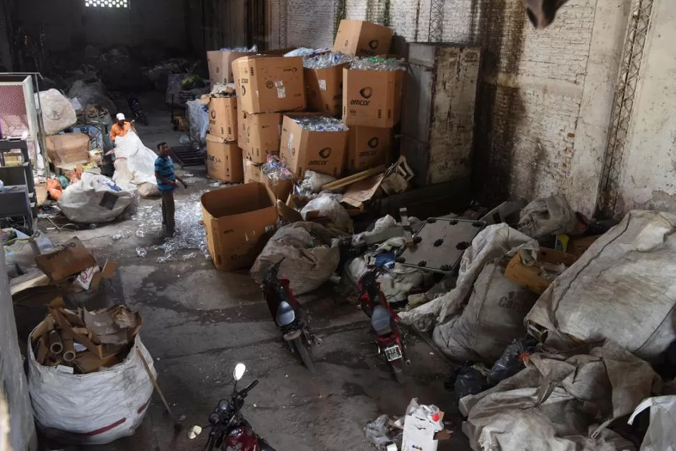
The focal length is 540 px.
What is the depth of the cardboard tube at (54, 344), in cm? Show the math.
Edges: (52, 330), (57, 354)
Actual size ≈ 15.2 cm
Size in the image = √((57 - 52)² + (354 - 330)²) = 25 px
Distance = focal length × actual size / size in the image = 540 × 15.2 / 25 = 328.3 cm
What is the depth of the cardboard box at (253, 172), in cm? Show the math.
Edges: (247, 158), (247, 183)
Actual size ≈ 38.0 cm
Size in the image = 183 - 158 = 25 px
Distance = focal length × actual size / size in the image = 540 × 38.0 / 25 = 820.8 cm
